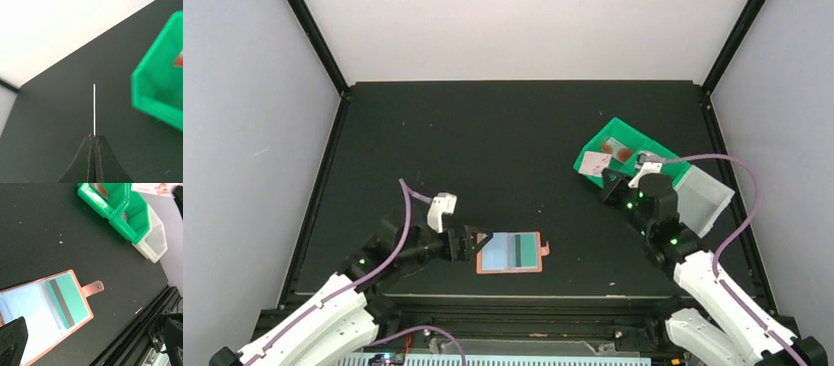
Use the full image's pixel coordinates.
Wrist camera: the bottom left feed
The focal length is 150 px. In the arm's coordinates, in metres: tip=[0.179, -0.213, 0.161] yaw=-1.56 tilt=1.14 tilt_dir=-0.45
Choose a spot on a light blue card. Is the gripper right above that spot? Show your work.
Light blue card: pixel (26, 306)
Where the gripper would land: (15, 341)
Error right in the image ≈ -0.002 m
Error up in the image ≈ 0.044 m
Image right, in the arm's axes = (cos(yaw), sin(yaw)) = (cos(-1.56), sin(-1.56)) = (0.011, -1.000)
Image up, in the arm's axes = (-sin(yaw), cos(yaw)) = (1.000, 0.011)
Move = error right · image right + error up · image up = -0.002 · (0.011, -1.000) + 0.044 · (1.000, 0.011) = (0.044, 0.002) m
New position = tip + move = (0.179, -0.213) + (0.044, 0.002) = (0.223, -0.211) m
Distance to move = √(0.044² + 0.002²) = 0.044 m
Lined up (within 0.02 m)? 0.044 ≥ 0.02, so no
